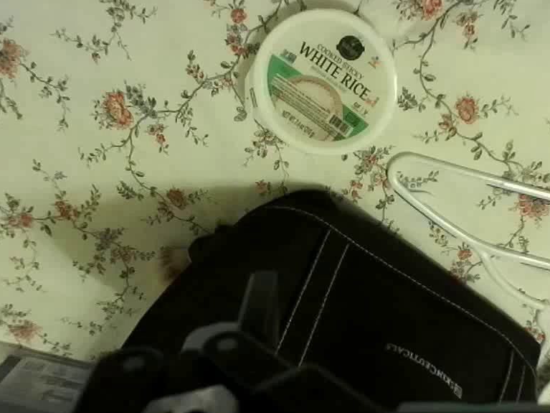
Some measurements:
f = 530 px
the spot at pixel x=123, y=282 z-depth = 0.666 m
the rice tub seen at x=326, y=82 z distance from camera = 0.498 m
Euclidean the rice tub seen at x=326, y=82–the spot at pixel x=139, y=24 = 0.192 m
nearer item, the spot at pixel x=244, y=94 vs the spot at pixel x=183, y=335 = The spot at pixel x=183, y=335
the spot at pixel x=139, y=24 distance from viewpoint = 0.531 m
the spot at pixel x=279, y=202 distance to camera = 0.550 m
